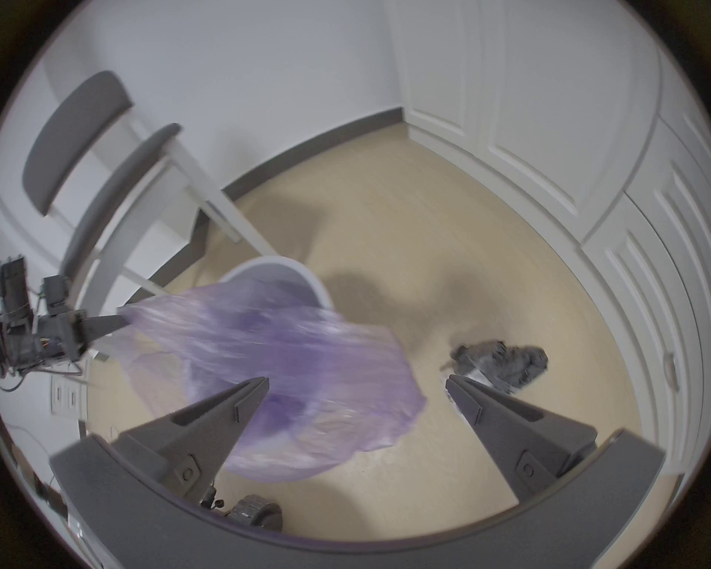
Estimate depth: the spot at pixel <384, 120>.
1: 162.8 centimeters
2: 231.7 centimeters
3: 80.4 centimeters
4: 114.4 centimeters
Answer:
3
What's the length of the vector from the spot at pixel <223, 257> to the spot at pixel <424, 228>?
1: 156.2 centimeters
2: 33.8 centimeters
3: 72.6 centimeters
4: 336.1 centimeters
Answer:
3
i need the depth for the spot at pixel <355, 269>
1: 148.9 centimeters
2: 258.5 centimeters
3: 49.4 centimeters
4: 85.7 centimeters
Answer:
3
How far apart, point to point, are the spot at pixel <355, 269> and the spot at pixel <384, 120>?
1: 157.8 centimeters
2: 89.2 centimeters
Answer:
2
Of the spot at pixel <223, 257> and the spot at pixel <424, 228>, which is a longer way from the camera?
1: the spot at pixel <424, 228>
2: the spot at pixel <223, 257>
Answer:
2
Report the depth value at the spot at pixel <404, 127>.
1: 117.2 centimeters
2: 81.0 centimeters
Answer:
2
